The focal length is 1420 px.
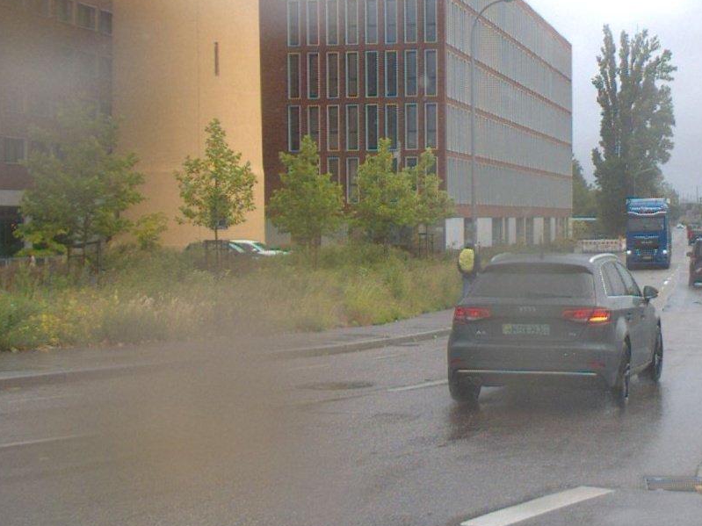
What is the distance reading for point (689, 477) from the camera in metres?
9.21

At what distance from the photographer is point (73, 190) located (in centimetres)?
3790

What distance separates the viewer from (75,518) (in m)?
7.87

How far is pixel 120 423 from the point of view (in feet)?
40.0

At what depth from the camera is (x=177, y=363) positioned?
18.6 m

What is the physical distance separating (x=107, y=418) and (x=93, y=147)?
86.1ft

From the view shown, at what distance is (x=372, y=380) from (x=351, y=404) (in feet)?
8.42

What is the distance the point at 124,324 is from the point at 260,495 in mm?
12873

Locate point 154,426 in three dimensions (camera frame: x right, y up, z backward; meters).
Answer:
(-1.54, -1.23, -11.47)

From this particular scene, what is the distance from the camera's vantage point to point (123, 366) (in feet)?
58.7

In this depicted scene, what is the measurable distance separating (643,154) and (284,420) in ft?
15.9

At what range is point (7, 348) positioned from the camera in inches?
764

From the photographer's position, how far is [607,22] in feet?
28.3

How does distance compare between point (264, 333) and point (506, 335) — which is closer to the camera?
point (506, 335)

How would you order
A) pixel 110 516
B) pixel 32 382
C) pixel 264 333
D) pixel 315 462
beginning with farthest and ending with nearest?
pixel 264 333 → pixel 32 382 → pixel 315 462 → pixel 110 516

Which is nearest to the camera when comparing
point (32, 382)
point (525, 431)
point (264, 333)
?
point (525, 431)

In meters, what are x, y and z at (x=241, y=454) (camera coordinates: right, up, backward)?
(-0.76, -1.29, -10.18)

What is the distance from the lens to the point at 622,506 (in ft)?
26.9

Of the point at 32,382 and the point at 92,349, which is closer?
the point at 32,382

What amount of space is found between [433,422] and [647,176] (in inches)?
162

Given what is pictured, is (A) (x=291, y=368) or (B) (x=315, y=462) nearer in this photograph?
(B) (x=315, y=462)

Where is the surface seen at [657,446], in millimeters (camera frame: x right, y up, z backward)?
(2296, -1318, -10495)

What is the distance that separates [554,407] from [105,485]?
16.2 ft
